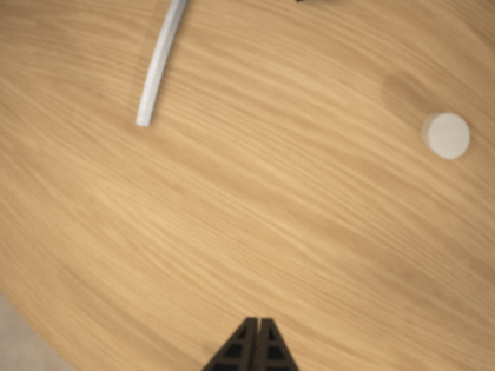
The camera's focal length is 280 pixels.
1. remaining fingertip advance to the driver bit near (160,58)? (Unit: centimeters)
7.9 centimetres along the approach axis.
2. Does reaching point (424,300) mean moving the hand left or right?
I'm going with right.
3. To line the hand up with the driver bit near (160,58), how far left or right, and how far up or down? (Unit: centimeters)
Shift it 6.2 centimetres left and 11.2 centimetres up.
